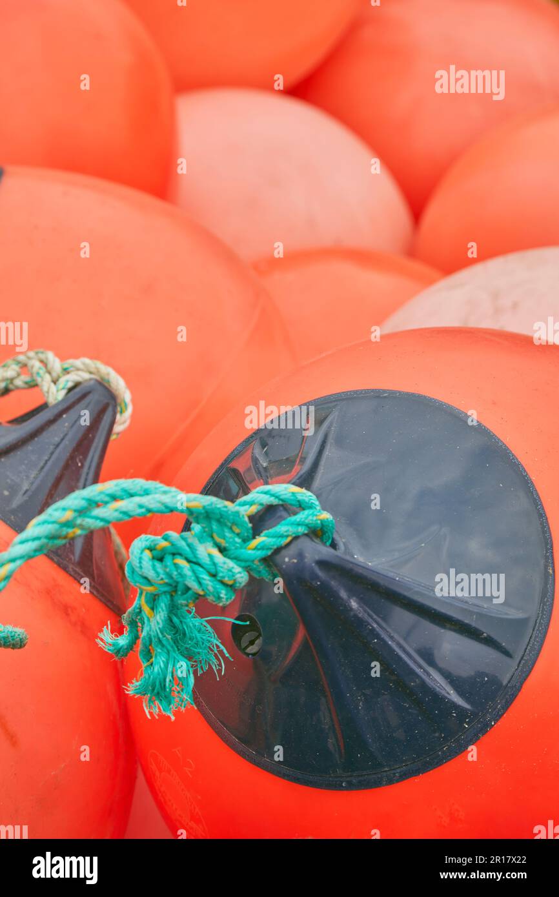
> More than 200 cm between the camera and the frayed rope end at pixel <166, 653>?
Nope.
> What distance separates the surface at <359, 732> from the camera (centimeters)? Just the number.
86.1
> Please determine how far apart the surface at <359, 732> and the frayed rope end at pixel <166, 653> are. Answer in centimeters. Just the number.
12.2
